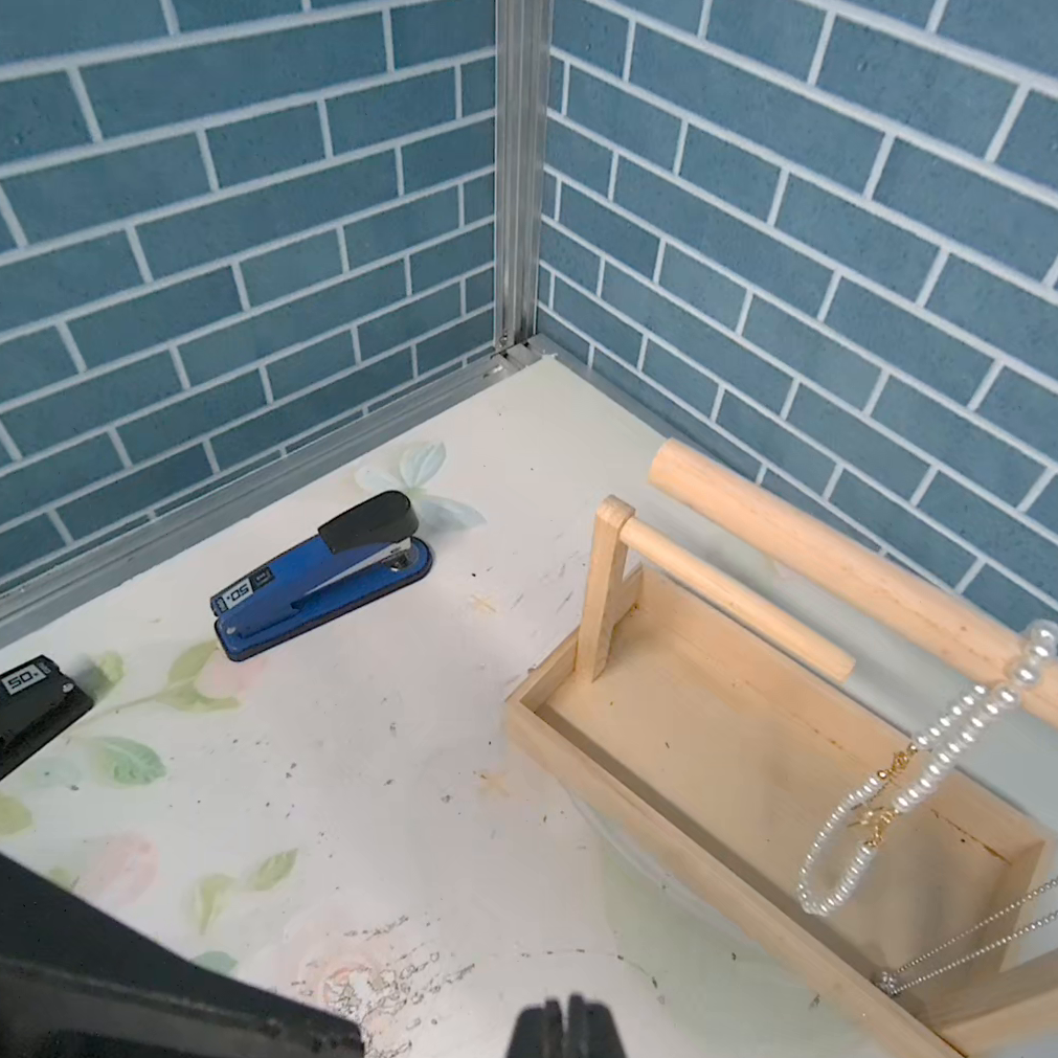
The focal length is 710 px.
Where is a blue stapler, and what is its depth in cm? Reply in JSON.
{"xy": [367, 554], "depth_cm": 49.5}
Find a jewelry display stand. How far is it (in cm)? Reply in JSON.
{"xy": [681, 711], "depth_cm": 48.8}
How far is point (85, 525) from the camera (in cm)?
56.4
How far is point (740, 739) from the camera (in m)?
0.48
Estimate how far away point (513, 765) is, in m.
0.46
